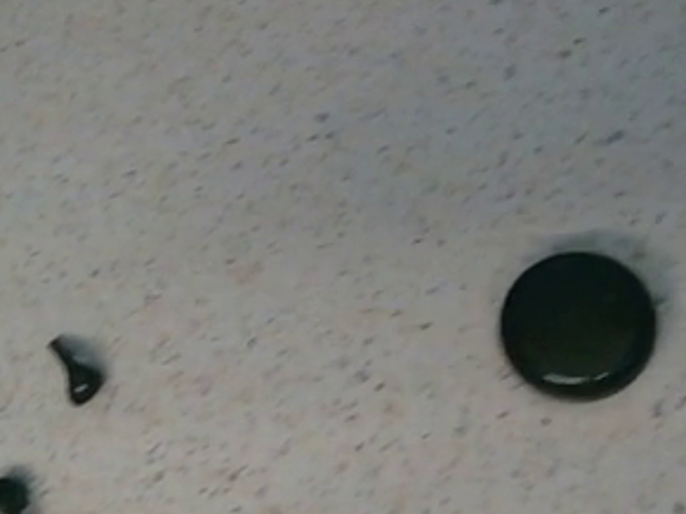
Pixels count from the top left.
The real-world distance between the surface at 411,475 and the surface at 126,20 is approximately 9.4 inches.
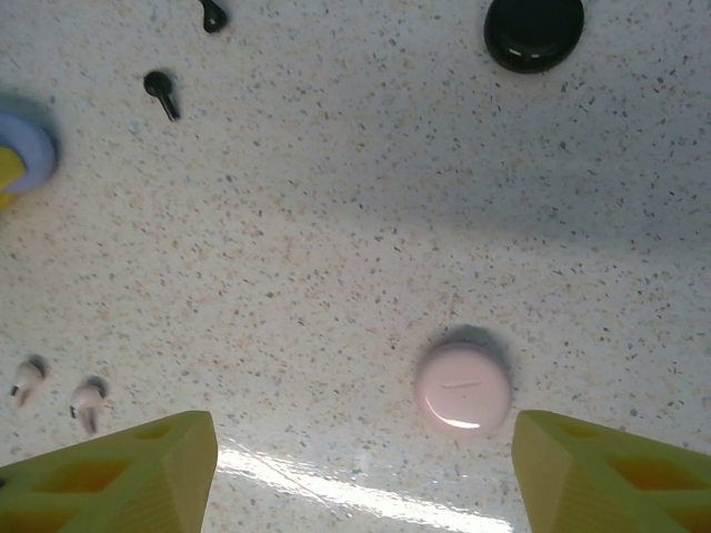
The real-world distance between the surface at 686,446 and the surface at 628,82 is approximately 7.5 inches.
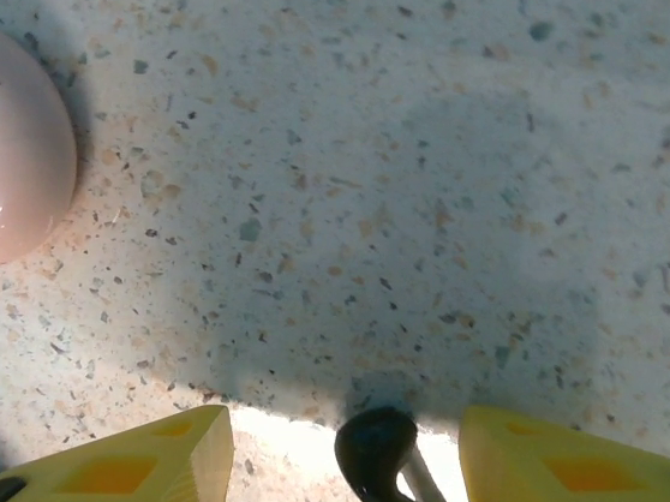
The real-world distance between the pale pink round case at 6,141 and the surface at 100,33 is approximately 1.1 inches.
